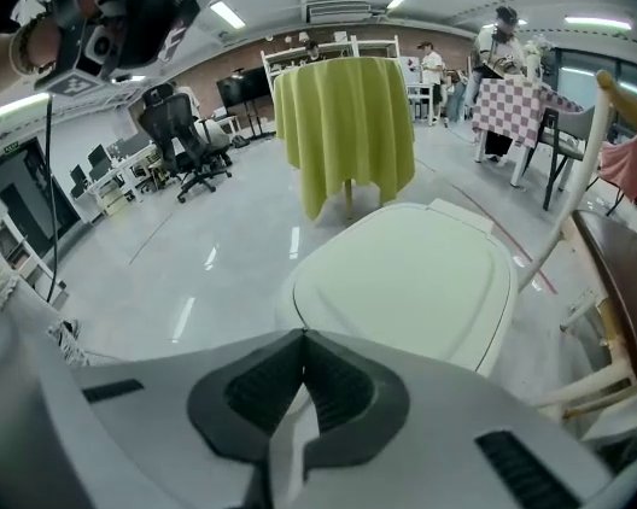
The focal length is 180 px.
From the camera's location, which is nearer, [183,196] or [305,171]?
[305,171]

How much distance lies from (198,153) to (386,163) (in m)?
1.717

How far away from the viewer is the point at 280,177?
62.09 inches

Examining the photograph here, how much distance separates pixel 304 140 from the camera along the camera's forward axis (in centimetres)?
69.3

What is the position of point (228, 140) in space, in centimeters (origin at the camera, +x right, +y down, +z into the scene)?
(-123.0, -156.8, 206.4)

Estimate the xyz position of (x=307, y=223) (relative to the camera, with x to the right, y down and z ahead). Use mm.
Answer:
(-63, -170, 991)

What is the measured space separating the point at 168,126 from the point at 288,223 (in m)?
1.543

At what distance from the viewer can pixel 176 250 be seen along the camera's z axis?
3.385 ft

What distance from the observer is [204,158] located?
4.999 ft

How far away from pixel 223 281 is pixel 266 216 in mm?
517

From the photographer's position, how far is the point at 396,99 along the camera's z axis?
1.883ft

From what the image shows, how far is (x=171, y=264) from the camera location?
93.1cm

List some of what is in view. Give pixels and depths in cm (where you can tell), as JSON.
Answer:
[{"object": "lid", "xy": [404, 286]}, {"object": "trash bin", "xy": [489, 345]}, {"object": "glossy grey floor", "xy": [188, 265], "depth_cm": 90.2}, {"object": "wooden chair", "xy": [627, 303]}]

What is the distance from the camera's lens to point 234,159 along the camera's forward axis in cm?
267.4

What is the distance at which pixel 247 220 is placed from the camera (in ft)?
3.701

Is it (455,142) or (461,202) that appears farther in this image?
(455,142)

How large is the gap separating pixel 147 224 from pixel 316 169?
1932 millimetres

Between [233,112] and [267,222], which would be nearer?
[267,222]
